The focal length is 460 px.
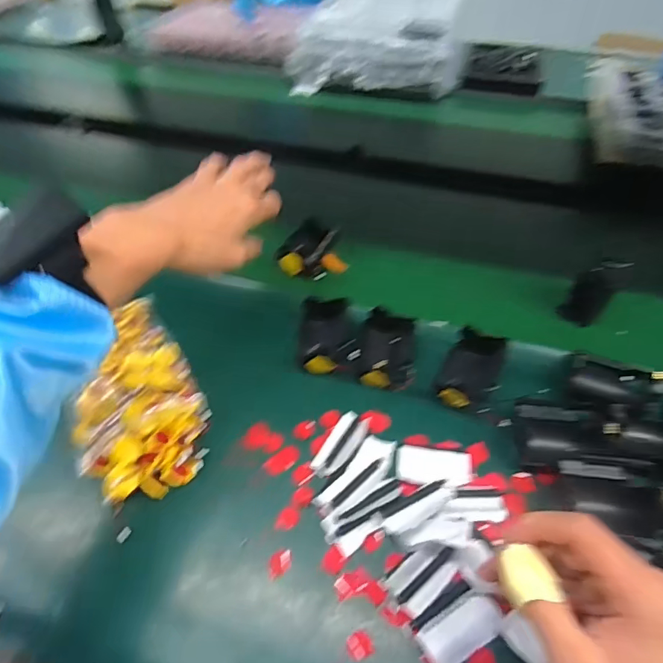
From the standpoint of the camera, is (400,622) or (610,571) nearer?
(610,571)

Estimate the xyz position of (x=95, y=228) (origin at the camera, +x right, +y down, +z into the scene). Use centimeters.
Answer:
(-16.2, -7.1, 31.4)

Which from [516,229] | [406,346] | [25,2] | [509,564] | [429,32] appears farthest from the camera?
[25,2]

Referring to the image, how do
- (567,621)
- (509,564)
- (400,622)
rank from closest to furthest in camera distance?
(567,621)
(509,564)
(400,622)

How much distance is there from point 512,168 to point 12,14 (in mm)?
1457

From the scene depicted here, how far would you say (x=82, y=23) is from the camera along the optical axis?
1.369 metres

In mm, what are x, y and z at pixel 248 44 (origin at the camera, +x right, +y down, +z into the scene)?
(-182, -625, 994)

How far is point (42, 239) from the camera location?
0.258m

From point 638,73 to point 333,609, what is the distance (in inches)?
37.01

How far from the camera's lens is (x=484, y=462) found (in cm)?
38.5

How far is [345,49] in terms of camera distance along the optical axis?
0.858 metres

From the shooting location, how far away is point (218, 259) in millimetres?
379

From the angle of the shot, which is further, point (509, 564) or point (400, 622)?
point (400, 622)

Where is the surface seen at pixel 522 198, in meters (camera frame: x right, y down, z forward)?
(0.318, -0.221, 0.760)

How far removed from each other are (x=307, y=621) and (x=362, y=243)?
0.642 meters

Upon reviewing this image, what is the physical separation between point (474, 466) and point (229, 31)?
3.437ft

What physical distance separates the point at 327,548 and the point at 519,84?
93.8 centimetres

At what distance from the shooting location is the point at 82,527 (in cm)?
37.3

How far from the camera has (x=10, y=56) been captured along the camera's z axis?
1361 mm

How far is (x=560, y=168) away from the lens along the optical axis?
0.722 m

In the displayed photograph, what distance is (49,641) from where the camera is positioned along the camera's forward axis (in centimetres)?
31.8

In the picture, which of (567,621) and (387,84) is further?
(387,84)

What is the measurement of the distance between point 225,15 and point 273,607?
3.793ft
